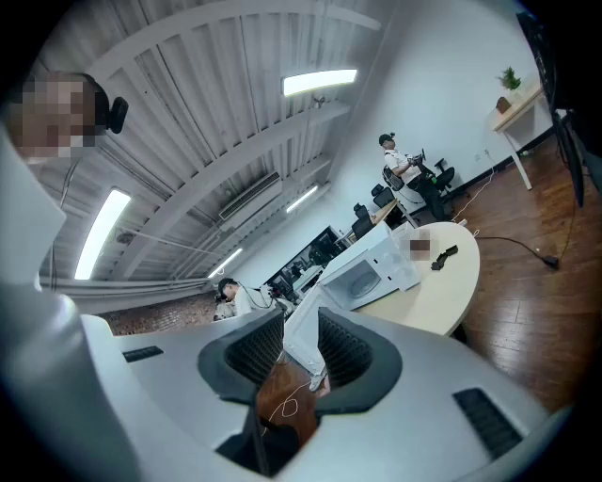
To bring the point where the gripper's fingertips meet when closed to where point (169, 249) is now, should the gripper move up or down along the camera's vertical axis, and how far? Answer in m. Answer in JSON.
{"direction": "down", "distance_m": 0.124}

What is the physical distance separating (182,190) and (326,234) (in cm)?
395.9

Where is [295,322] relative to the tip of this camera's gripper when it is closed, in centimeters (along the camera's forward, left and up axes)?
(43.8, 0.9, -29.0)

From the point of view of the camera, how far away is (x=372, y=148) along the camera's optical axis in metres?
2.546

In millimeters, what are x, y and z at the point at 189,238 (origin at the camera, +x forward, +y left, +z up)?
(2620, 2374, 33)

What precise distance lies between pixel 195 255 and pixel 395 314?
367.5 cm

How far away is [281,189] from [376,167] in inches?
90.52

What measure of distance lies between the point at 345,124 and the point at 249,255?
14.560 feet

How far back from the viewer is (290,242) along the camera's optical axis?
451.1 centimetres

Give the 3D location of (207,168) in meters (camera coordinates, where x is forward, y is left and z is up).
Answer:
(1.686, 1.310, 1.025)

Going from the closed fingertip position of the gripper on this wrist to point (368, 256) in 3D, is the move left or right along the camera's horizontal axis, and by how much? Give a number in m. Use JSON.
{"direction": "right", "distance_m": 0.304}

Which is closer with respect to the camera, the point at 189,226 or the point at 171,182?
the point at 171,182

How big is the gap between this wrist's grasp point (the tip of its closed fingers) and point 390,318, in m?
0.579

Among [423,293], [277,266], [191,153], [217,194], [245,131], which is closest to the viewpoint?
[423,293]

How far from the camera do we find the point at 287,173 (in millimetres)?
3496

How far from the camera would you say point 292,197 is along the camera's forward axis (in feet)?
14.715

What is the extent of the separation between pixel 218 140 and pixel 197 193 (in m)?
0.776

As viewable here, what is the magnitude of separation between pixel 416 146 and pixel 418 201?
1.214m

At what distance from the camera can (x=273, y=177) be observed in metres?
2.680

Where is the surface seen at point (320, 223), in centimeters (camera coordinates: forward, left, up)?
(464.0, -67.8, 54.8)

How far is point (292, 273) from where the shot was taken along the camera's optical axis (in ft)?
14.526

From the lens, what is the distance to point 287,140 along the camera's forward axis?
245.6cm

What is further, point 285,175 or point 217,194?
point 285,175

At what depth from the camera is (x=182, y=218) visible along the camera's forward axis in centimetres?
208.8

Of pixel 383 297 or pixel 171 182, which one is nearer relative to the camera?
pixel 383 297

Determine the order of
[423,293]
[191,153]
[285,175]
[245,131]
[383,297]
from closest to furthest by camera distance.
[423,293], [383,297], [191,153], [245,131], [285,175]

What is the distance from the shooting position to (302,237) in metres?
4.545
